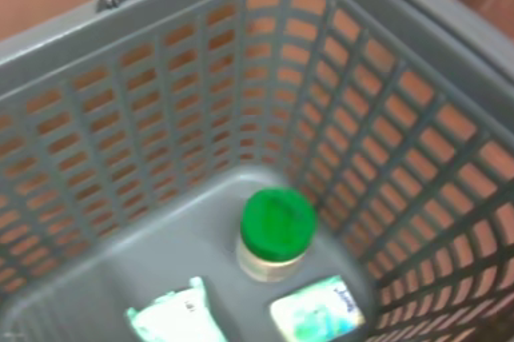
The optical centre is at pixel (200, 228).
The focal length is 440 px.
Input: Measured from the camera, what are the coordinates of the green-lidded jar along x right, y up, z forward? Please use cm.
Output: [7.2, 1.1, 39.0]
